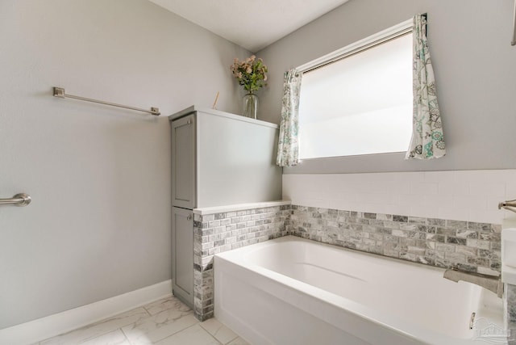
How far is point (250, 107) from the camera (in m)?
2.512
